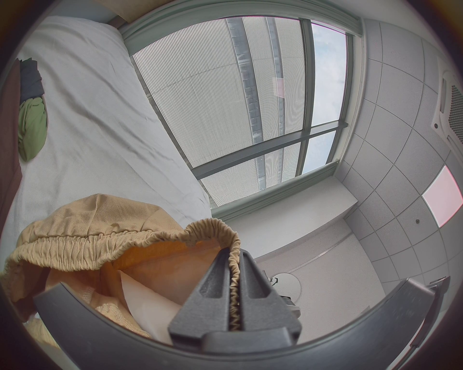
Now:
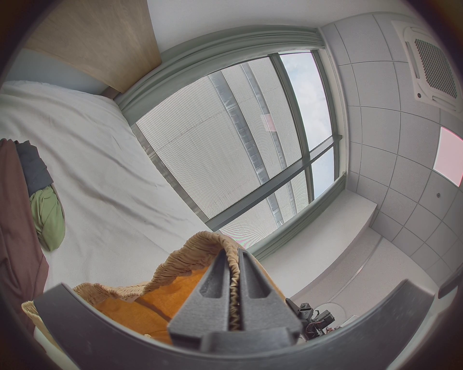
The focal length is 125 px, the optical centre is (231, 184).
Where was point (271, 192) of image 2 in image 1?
[261, 154]
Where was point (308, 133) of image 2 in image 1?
[316, 110]
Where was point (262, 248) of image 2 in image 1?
[239, 207]
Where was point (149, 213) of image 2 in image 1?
[134, 142]
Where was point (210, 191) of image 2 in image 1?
[201, 138]
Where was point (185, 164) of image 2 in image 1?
[181, 104]
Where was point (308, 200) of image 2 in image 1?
[295, 173]
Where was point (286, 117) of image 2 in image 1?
[298, 85]
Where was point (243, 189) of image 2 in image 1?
[235, 144]
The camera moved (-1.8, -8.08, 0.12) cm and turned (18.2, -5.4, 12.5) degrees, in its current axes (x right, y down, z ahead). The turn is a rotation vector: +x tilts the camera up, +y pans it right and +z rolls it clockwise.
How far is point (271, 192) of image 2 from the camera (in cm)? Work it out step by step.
Match in image 1: (261, 154)
Lens distortion: small
With the camera's turn undone = (261, 154) rotated by (-18.2, 5.4, -12.5) degrees = (270, 187)
Disparity in y = 187 − 192 = -5 px, too small to triangulate
Depth by eye ≈ 152.5 cm
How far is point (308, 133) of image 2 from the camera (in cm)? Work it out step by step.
Match in image 1: (316, 110)
Lens distortion: too large to triangulate
Depth by eye ≈ 157.3 cm
